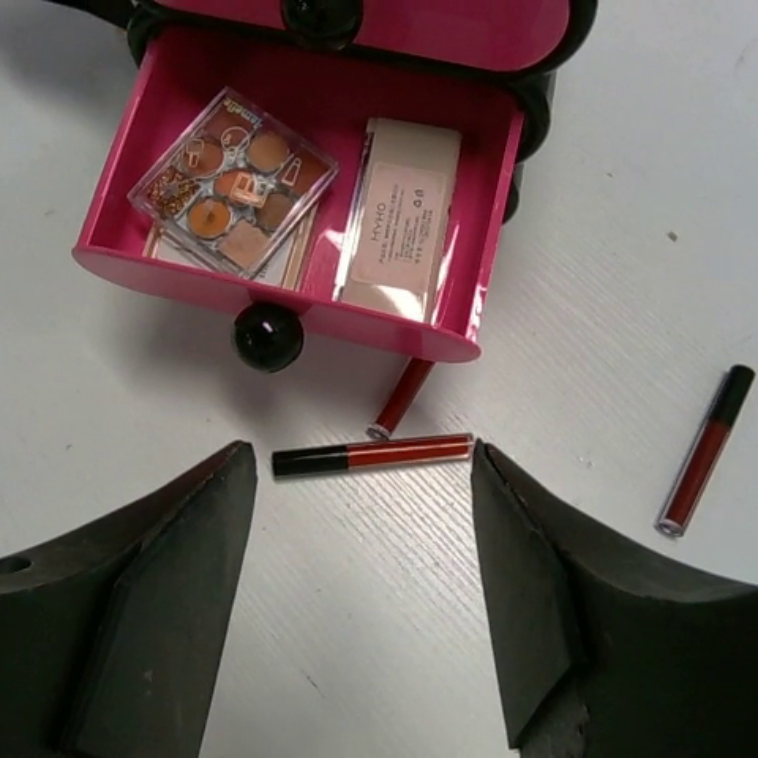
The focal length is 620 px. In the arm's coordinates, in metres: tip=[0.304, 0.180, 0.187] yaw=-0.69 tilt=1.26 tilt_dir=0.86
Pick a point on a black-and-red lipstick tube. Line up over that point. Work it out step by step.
Black-and-red lipstick tube: at (405, 454)
Spot straight below the gripper: (355, 546)
Error right in the picture ≈ 0.024 m
Error up in the picture ≈ 0.046 m
Picture right, in the arm's axes = (cos(yaw), sin(yaw)) = (cos(-0.69), sin(-0.69)) = (0.771, -0.637)
Picture up, in the arm's axes = (-sin(yaw), cos(yaw)) = (0.637, 0.771)
Move = error right * picture right + error up * picture up = 0.024 * (0.771, -0.637) + 0.046 * (0.637, 0.771) = (0.048, 0.020) m
New position = tip + move = (0.304, 0.180) + (0.048, 0.020) = (0.352, 0.200) m
Length of the move = sqrt(0.048^2 + 0.020^2) = 0.052 m
Lined up before the move (within 0.02 m)? 0.052 >= 0.02, so no
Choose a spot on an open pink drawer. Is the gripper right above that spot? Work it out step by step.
Open pink drawer: at (296, 307)
Spot straight below the gripper: (355, 546)
Error right in the picture ≈ -0.027 m
Error up in the picture ≈ 0.085 m
Picture right, in the arm's axes = (cos(yaw), sin(yaw)) = (cos(-0.69), sin(-0.69)) = (0.771, -0.637)
Picture up, in the arm's axes = (-sin(yaw), cos(yaw)) = (0.637, 0.771)
Move = error right * picture right + error up * picture up = -0.027 * (0.771, -0.637) + 0.085 * (0.637, 0.771) = (0.033, 0.083) m
New position = tip + move = (0.304, 0.180) + (0.033, 0.083) = (0.337, 0.263) m
Length of the move = sqrt(0.033^2 + 0.083^2) = 0.089 m
Lined up (within 0.02 m)? 0.089 >= 0.02, so no
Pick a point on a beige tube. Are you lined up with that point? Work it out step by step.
Beige tube: at (401, 221)
Spot straight below the gripper: (355, 546)
Error right in the picture ≈ 0.017 m
Error up in the picture ≈ 0.136 m
Picture right, in the arm's axes = (cos(yaw), sin(yaw)) = (cos(-0.69), sin(-0.69)) = (0.771, -0.637)
Picture up, in the arm's axes = (-sin(yaw), cos(yaw)) = (0.637, 0.771)
Move = error right * picture right + error up * picture up = 0.017 * (0.771, -0.637) + 0.136 * (0.637, 0.771) = (0.100, 0.094) m
New position = tip + move = (0.304, 0.180) + (0.100, 0.094) = (0.404, 0.274) m
Length of the move = sqrt(0.100^2 + 0.094^2) = 0.137 m
Lined up (within 0.02 m)? 0.137 >= 0.02, so no
